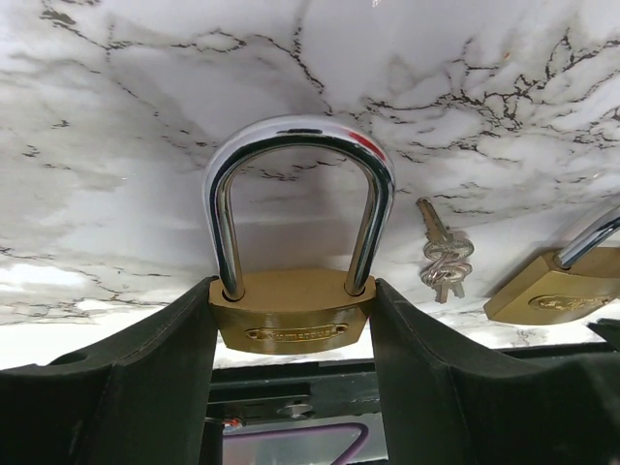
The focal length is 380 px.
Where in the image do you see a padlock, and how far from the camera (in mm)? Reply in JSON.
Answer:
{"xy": [291, 325], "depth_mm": 131}

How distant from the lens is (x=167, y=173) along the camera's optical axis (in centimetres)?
11.0

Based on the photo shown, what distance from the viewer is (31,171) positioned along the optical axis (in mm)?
103

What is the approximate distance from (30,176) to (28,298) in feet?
0.243

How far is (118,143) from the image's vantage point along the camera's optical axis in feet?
0.327

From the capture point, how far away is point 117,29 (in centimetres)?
7.8

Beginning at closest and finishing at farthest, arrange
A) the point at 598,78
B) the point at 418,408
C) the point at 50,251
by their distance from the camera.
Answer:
1. the point at 418,408
2. the point at 598,78
3. the point at 50,251

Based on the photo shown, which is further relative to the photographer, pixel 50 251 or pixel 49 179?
pixel 50 251

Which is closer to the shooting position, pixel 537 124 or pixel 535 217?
pixel 537 124

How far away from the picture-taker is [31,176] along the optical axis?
10.4 cm

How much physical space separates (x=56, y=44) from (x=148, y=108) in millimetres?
21

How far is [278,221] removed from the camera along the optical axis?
13.4cm

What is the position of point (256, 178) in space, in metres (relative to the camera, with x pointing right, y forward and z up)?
(-0.017, 0.117, 0.018)

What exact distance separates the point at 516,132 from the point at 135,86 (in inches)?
4.23

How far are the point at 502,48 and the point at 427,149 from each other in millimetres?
33

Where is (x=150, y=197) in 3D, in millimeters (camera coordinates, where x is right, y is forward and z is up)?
(-50, 117, 12)

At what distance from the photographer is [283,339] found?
13.6cm

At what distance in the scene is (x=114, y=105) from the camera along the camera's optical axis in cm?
9.1
